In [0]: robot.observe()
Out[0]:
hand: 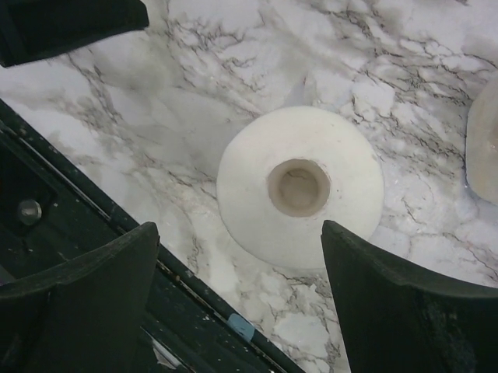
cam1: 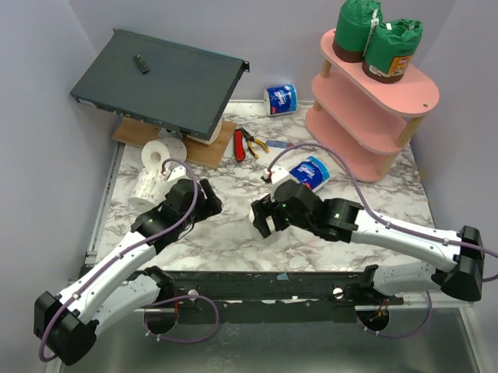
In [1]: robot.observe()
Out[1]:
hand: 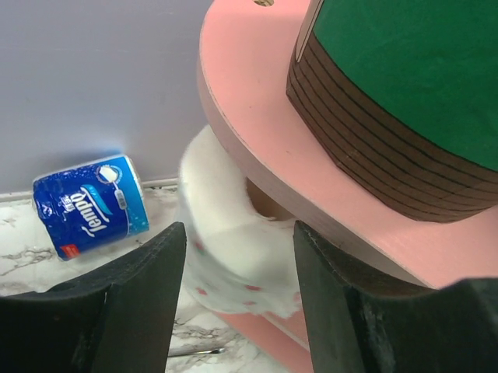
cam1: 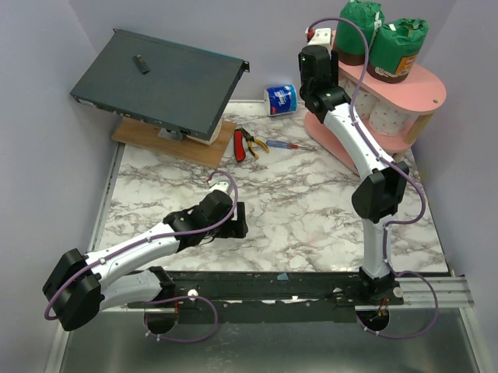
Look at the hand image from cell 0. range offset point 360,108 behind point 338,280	7 inches
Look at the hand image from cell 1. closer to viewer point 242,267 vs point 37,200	Point 242,267
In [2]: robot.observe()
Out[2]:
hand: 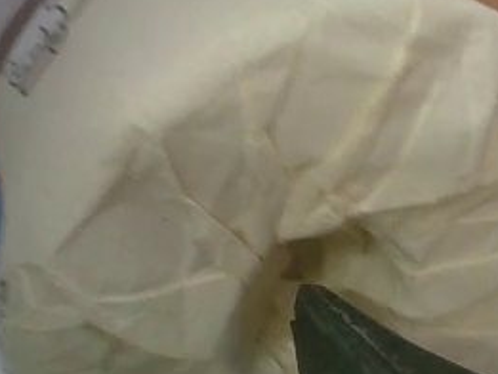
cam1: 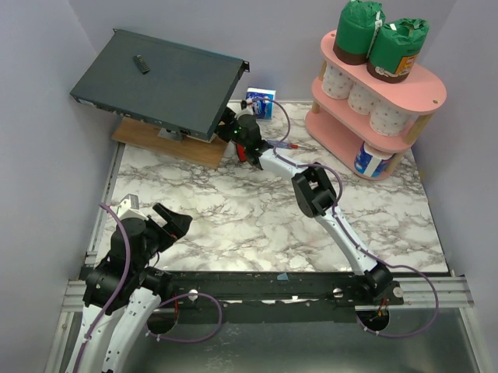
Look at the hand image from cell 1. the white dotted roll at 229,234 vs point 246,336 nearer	The white dotted roll at 229,234
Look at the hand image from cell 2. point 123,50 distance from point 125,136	1 inch
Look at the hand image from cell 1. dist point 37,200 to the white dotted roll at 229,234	11 inches
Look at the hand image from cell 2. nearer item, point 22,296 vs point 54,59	Point 22,296
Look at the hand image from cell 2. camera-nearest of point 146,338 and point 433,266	Point 146,338
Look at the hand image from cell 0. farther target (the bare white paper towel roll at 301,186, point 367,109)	Point 367,109
